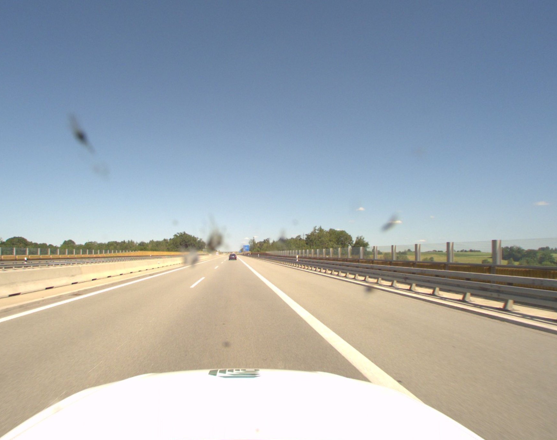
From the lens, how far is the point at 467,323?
22.7 feet

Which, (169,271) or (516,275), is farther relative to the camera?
(169,271)

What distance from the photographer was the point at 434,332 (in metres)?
6.15

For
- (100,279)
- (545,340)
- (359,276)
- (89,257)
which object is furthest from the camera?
(89,257)

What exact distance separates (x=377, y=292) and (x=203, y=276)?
1192cm

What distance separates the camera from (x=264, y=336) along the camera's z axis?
18.2ft

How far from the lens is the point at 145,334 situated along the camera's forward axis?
538 cm

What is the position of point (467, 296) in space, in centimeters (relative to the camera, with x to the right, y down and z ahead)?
(522, 218, 965)

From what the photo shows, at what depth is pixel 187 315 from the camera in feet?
23.8

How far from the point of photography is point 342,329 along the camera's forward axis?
6.22 m

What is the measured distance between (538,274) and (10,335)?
1225 cm

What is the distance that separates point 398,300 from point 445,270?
183 cm

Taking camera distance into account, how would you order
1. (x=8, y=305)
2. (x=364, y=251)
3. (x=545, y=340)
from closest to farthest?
(x=545, y=340)
(x=8, y=305)
(x=364, y=251)

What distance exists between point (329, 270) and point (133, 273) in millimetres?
14268

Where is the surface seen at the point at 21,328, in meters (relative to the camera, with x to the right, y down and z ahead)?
(-5.31, 2.20, 5.53)

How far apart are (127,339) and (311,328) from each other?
11.5 ft

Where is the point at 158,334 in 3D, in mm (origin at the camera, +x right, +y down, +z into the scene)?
(-2241, 2108, 5380)

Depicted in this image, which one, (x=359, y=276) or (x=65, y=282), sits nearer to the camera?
(x=65, y=282)

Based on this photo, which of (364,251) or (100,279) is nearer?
(100,279)

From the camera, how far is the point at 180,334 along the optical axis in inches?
218

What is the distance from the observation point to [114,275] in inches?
692

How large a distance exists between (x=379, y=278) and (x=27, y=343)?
1543cm

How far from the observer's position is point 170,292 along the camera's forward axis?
11391 mm
